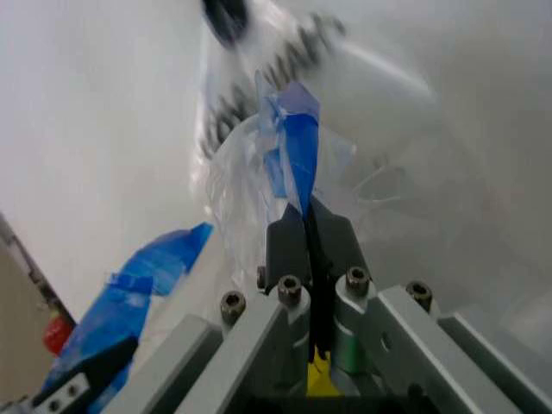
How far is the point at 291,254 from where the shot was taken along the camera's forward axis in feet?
0.336

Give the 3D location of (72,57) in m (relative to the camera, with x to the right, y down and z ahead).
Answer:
(-0.350, -0.201, 0.483)

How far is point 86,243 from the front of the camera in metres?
0.650

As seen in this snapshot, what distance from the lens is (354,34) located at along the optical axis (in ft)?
0.868

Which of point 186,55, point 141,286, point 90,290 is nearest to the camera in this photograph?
point 141,286

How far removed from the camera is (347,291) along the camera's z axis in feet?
0.288

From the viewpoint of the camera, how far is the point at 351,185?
0.319 metres

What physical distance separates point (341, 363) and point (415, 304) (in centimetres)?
3.1

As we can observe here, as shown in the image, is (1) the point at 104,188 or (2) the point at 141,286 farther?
(1) the point at 104,188

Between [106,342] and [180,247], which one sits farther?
[180,247]

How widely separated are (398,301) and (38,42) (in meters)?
0.670

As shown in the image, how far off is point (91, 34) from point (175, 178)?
21.9 centimetres

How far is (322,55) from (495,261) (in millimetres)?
227

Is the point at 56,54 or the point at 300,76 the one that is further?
the point at 56,54

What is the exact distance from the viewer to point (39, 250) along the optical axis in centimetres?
74.1

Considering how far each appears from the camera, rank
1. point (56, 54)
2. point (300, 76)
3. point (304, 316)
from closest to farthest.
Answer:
point (304, 316) → point (300, 76) → point (56, 54)

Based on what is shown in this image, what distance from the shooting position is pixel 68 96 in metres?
0.517

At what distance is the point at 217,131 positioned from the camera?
1.244 feet

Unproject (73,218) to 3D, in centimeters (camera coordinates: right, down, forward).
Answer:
(-45.9, 1.4, 63.7)

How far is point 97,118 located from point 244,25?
1.122ft

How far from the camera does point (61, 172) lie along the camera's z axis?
1.963 ft

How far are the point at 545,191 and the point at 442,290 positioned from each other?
113 mm

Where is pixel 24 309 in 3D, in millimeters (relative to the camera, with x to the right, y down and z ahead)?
(-1532, 455, 1706)
